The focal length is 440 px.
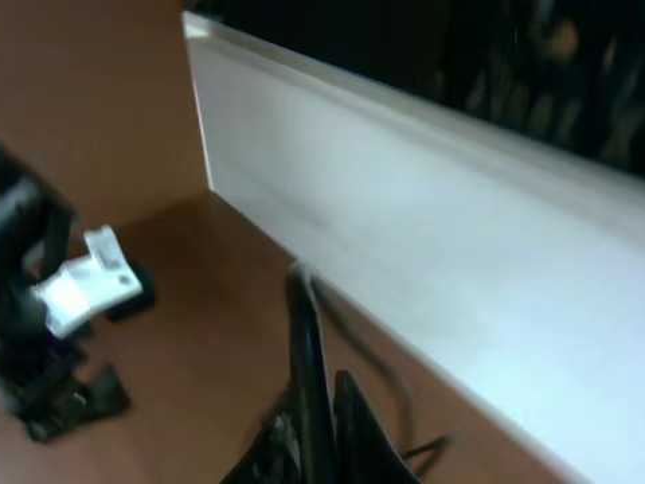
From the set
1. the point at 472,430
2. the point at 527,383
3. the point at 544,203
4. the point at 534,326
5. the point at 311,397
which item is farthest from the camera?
the point at 472,430

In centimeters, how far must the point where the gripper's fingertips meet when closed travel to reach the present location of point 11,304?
28.5

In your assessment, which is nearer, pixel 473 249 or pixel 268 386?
pixel 473 249

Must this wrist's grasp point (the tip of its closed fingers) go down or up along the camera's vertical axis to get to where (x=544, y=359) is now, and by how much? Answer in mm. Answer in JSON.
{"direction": "down", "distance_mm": 113}

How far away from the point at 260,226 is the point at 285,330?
0.989ft

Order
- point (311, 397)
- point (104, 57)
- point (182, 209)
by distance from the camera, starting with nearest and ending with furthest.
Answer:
point (311, 397)
point (104, 57)
point (182, 209)

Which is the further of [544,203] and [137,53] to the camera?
[137,53]

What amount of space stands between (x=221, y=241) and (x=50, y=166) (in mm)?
352

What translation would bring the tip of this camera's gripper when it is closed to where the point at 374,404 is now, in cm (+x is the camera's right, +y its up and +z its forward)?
(7.8, -21.1, 56.7)

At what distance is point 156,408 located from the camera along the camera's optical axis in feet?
2.120

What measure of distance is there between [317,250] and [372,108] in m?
0.326

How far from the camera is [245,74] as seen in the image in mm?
786

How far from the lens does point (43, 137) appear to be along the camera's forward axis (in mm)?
791

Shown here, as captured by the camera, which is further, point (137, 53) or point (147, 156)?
point (147, 156)

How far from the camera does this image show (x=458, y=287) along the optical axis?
607 mm

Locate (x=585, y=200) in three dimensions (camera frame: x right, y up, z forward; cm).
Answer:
(26.6, 4.1, 43.8)

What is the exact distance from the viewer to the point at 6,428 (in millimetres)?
613

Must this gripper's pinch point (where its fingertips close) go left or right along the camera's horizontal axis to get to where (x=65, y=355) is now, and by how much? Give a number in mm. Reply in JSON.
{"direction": "left", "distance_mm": 190}

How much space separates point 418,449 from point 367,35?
614 mm

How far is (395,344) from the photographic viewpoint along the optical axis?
2.463 ft

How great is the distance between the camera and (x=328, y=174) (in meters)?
0.721

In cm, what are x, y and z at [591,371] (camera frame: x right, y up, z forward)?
(31.2, -15.0, 50.2)

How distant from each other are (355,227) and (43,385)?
1.654 feet

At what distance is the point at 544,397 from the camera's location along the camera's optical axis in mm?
571

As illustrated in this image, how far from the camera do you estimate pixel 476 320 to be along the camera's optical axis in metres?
0.606

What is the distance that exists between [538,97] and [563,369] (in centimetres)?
40.2

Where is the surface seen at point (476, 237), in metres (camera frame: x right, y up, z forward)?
(0.194, 0.006, 0.548)
